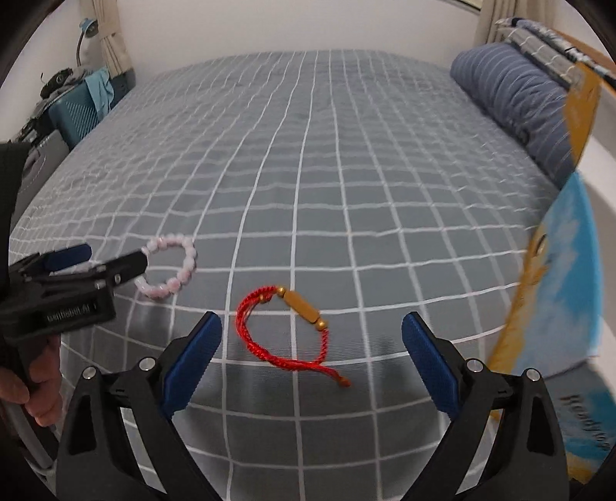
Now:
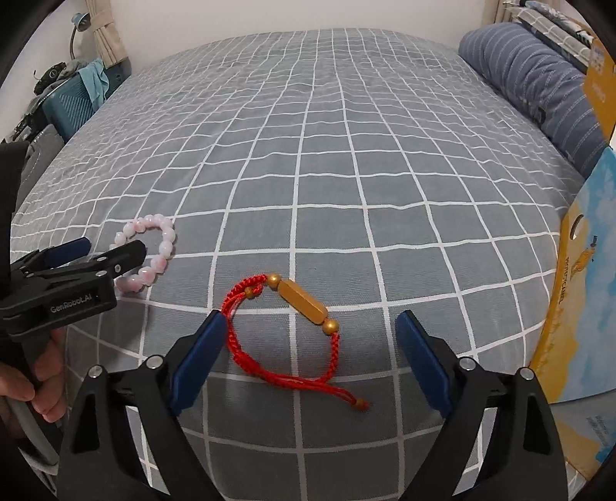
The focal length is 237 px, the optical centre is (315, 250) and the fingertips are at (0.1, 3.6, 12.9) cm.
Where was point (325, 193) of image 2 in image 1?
[318, 221]
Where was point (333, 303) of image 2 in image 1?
[323, 308]
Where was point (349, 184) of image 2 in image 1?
[338, 213]
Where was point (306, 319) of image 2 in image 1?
[304, 319]
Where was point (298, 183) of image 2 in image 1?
[296, 212]
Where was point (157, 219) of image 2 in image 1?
[179, 237]
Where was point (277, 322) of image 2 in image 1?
[281, 321]
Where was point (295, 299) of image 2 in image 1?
[296, 304]
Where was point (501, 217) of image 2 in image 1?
[468, 240]
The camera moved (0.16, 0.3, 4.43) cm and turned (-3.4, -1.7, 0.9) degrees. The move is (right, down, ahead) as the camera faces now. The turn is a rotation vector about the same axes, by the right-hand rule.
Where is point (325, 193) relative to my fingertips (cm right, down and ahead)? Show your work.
Match in image 1: (318, 221)
Lens distortion: too large to triangulate
Depth by eye ≈ 17.2 cm
Right of the camera ≈ 0.7 cm
Down from the camera ≈ -4.3 cm
From the fingertips = (right, down, depth) − fingertips = (0.7, -4.3, 17.2) − (0.1, 3.6, 12.9) = (0.6, -7.9, 4.3) cm
Between the fingers? no
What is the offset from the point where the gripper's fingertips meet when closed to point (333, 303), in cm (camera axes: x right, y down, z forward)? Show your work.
Match in image 1: (323, 308)
Lens distortion: too large to triangulate
Depth by eye ≈ 12.4 cm
Right of the camera = (x − centre x) × depth / focal length = (333 − 315) × 12.4 / 237 = 0.9 cm
Down from the camera = (y − centre y) × depth / focal length = (303 − 250) × 12.4 / 237 = 2.8 cm
From the fingertips = (right, down, depth) − fingertips = (0.9, 2.8, 12.4) − (0.1, 3.6, 12.9) = (0.8, -0.8, -0.5) cm
Between the fingers? yes
